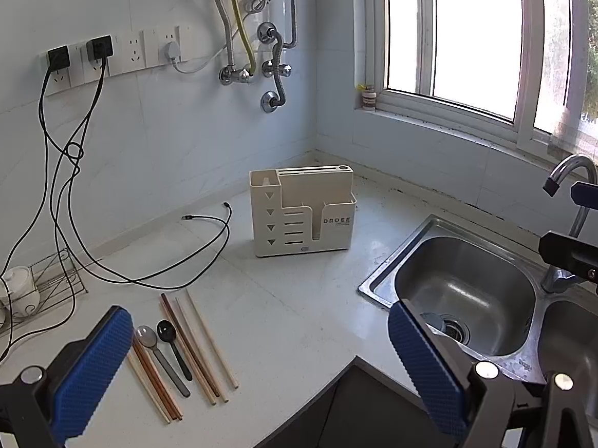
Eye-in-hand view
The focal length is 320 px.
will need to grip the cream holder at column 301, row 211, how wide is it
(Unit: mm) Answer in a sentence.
For the cream holder at column 301, row 211, the width is 211 millimeters.

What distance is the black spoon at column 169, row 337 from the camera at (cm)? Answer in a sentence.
The camera sees the black spoon at column 169, row 337 at a depth of 49 centimeters.

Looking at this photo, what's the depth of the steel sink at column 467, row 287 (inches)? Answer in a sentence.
Along the camera's viewing axis, the steel sink at column 467, row 287 is 27 inches out.

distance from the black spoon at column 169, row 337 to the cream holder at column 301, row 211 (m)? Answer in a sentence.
The actual distance between the black spoon at column 169, row 337 and the cream holder at column 301, row 211 is close to 0.34 meters.

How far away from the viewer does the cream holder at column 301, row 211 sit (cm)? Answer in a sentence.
In camera coordinates, the cream holder at column 301, row 211 has a depth of 62 centimeters.

